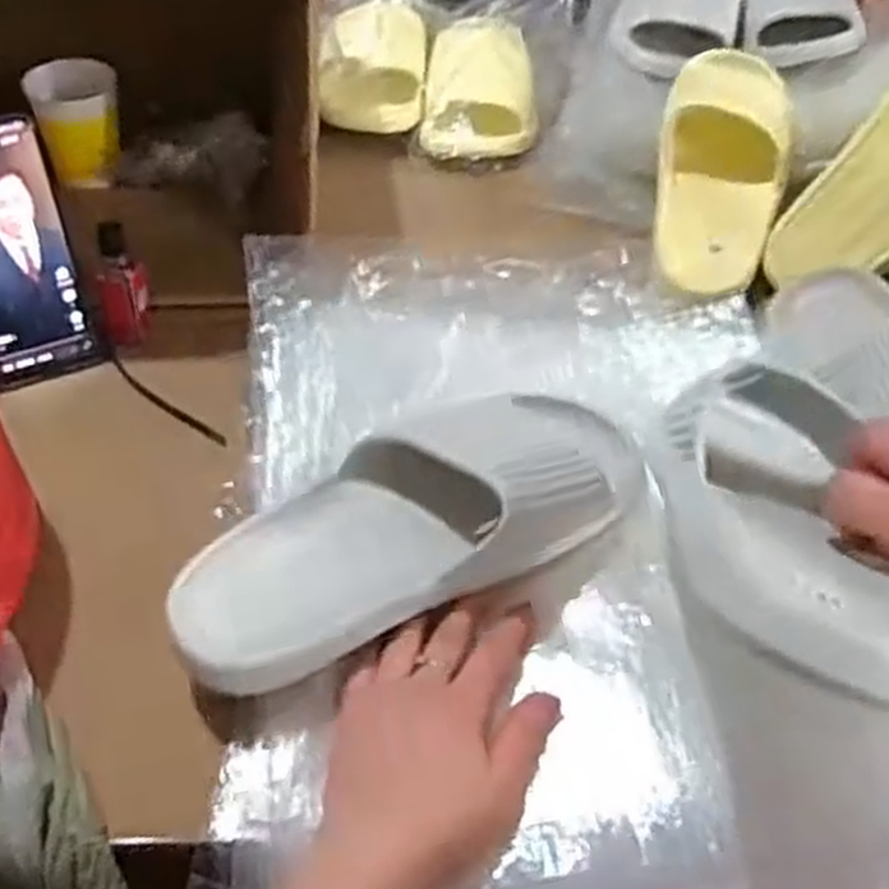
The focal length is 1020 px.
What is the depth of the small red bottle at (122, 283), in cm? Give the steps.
Edges: (109, 219), (132, 348)
Actual span parallel to the image plane ~ 8.8 cm
Span in pixels = sqrt((132 - 109)**2 + (348 - 219)**2) = 131 px
Depth = focal length * actual span / span in pixels = 1020 * 8.8 / 131 = 68.5 cm
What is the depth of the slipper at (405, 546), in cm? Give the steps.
Edges: (170, 639), (622, 432)
Actual span parallel to the image plane ~ 26.2 cm
Span in pixels = sqrt((622 - 170)**2 + (639 - 432)**2) = 497 px
Depth = focal length * actual span / span in pixels = 1020 * 26.2 / 497 = 53.8 cm
